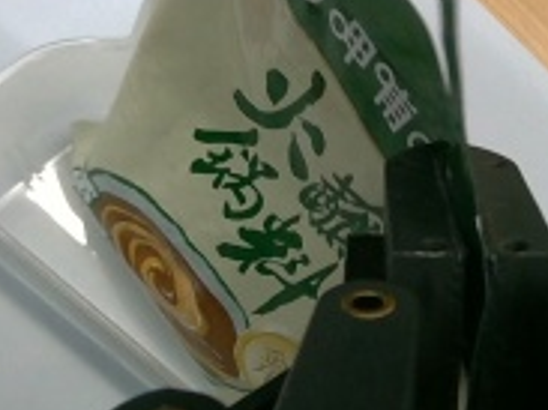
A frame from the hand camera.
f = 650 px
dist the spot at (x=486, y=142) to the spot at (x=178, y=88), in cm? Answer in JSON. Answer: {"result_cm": 16.1}
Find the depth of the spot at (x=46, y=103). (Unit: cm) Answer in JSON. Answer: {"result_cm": 22.6}
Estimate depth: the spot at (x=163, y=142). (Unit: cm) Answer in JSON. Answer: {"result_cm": 16.5}
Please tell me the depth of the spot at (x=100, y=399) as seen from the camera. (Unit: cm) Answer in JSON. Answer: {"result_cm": 21.8}
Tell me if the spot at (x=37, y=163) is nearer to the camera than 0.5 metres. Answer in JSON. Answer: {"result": true}
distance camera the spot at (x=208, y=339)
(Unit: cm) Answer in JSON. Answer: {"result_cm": 18.0}
